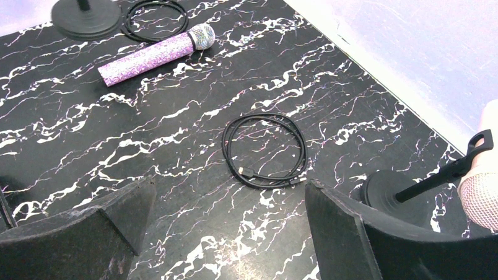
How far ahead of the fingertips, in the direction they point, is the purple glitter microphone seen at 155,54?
Approximately 39 cm
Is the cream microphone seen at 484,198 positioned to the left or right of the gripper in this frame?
Right
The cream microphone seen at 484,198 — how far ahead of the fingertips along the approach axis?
Approximately 3 cm
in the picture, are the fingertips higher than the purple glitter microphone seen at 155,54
No
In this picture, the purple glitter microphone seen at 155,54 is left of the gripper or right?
Left
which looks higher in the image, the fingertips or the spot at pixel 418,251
The fingertips
